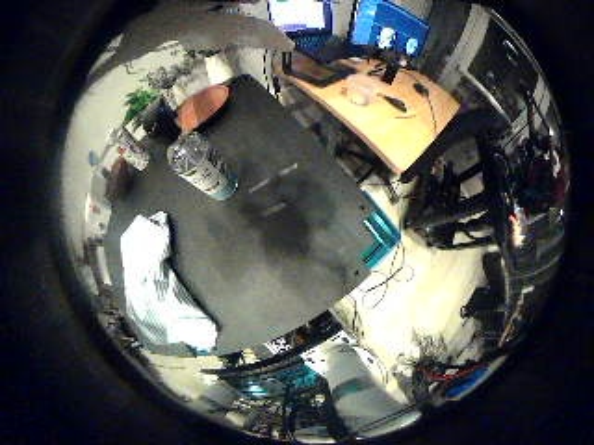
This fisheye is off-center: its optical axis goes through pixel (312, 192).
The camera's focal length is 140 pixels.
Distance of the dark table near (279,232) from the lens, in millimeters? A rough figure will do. 252
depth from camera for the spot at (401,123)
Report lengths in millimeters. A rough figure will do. 424
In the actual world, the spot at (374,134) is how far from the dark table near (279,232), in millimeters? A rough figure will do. 369
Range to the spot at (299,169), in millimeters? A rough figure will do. 308
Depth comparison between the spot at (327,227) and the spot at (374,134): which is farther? spot at (374,134)
